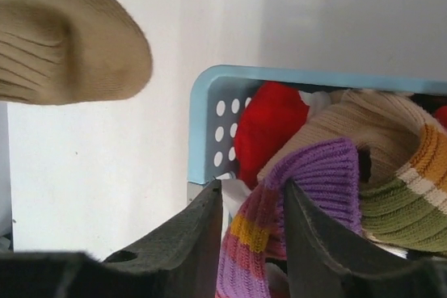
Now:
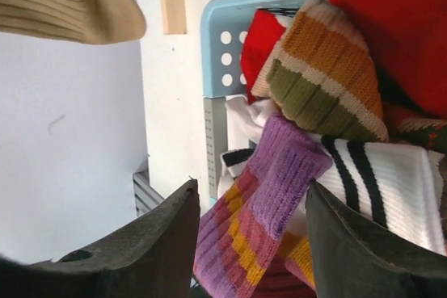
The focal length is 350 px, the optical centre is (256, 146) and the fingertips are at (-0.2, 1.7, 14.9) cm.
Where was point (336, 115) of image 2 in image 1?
out of view
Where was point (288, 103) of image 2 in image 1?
[390, 221]
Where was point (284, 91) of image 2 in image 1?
[390, 209]
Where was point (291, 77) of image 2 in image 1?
[411, 198]
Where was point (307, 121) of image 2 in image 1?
[405, 238]
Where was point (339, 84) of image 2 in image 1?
out of view
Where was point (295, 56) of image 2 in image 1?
[424, 177]
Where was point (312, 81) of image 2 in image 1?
[434, 203]
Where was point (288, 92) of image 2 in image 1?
[397, 211]
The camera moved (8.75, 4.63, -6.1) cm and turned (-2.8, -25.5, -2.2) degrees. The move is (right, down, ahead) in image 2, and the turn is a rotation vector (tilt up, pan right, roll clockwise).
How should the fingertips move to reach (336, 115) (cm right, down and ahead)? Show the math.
Match in image 1: out of view, so can't triangulate
Estimated depth ≈ 15.0 cm
Right of the camera = (x - centre x) · depth / focal length = (336 - 256) · 15.0 / 350 = 3.4 cm
Down from the camera = (y - centre y) · depth / focal length = (115 - 146) · 15.0 / 350 = -1.3 cm
Offset = (right, down, depth) - fingertips = (3.4, -1.3, 15.0) - (-0.2, 1.7, 14.9) = (3.6, -3.0, 0.1) cm
Between the fingers? no
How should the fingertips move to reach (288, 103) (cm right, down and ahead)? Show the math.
Match in image 1: (390, 221)
Lens distortion: small
Without the rotation = (390, 221) rotated by (2.8, 25.5, 2.2) degrees = (616, 236)
Shift in x = 616 - 288 = 328 px
Pixels from centre = 616 - 256 = 360 px
Depth = (focal length · move right - pixels from centre · move ahead) / shift = (350 · 8.75 - 360 · (-6.1)) / 328 = (3062.5 - (-2196)) / 328 = 5258.5 / 328 = 16.0 cm
Right of the camera = (x - centre x) · depth / focal length = (288 - 256) · 16.0 / 350 = 1.5 cm
Down from the camera = (y - centre y) · depth / focal length = (103 - 146) · 16.0 / 350 = -2.0 cm
Offset = (right, down, depth) - fingertips = (1.5, -2.0, 16.0) - (-0.2, 1.7, 14.9) = (1.7, -3.7, 1.1) cm
Between the fingers? no
